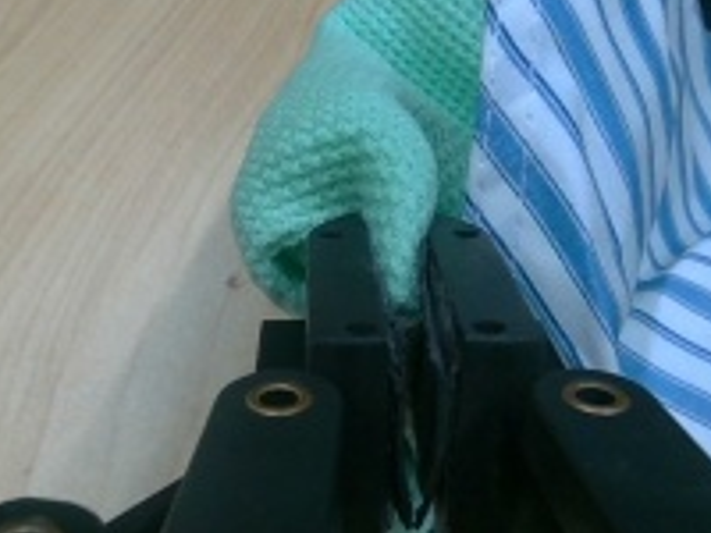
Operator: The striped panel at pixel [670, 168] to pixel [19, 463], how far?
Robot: 14.2 centimeters.
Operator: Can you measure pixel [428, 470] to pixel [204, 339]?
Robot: 10.1 centimeters.
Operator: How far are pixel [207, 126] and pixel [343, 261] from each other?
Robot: 12.9 centimeters.
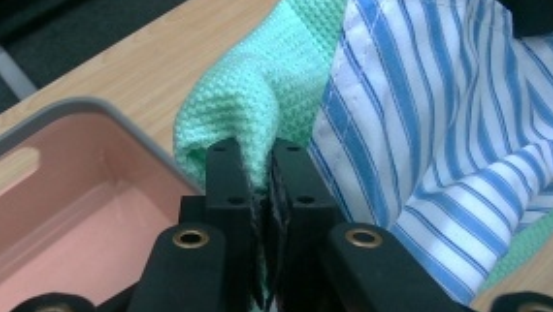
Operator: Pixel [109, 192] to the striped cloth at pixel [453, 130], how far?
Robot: 26.9 centimeters.
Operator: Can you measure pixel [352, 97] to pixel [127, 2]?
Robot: 180.5 centimeters.
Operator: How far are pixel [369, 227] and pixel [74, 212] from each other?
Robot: 29.8 centimeters.
